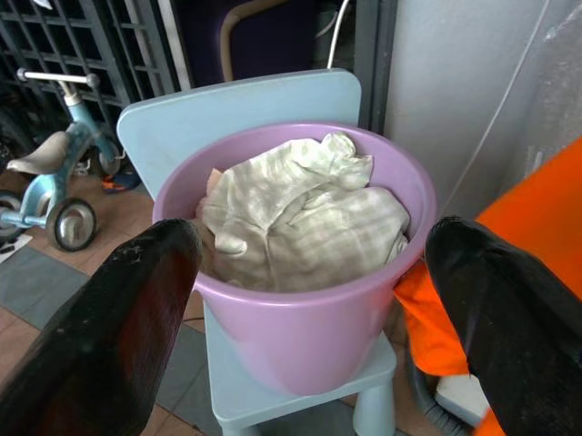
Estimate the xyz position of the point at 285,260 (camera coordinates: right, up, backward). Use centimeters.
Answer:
(-1.0, -5.1, -42.9)

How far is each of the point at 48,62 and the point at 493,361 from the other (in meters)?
1.736

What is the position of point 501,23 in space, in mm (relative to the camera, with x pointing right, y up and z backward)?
(436, 408, -764)

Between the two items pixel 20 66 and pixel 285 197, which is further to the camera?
pixel 20 66

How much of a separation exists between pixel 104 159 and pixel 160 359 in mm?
1500

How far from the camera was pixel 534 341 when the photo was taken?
62 millimetres

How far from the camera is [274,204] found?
47.9 centimetres

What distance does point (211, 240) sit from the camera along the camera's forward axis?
0.421m

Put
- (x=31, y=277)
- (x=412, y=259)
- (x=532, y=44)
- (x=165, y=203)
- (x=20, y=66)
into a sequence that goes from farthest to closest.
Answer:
(x=20, y=66) > (x=31, y=277) > (x=532, y=44) > (x=165, y=203) > (x=412, y=259)

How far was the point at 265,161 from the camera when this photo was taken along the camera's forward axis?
536 millimetres

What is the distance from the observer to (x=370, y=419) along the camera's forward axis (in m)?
0.726

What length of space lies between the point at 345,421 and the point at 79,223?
0.969 metres

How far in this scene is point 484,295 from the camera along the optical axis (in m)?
0.075

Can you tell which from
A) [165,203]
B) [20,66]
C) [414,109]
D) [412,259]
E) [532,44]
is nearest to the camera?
[412,259]

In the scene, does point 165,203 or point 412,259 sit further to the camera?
point 165,203

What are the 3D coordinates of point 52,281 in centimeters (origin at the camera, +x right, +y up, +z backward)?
(-72.7, -19.3, -109.6)

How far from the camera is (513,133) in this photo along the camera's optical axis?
0.876m

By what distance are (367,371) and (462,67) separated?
0.707m

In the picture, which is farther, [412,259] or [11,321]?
[11,321]

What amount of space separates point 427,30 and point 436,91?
0.466ft

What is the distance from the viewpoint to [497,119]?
0.877 metres

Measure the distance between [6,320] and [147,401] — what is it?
1235 millimetres

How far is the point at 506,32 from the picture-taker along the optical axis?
30.36 inches
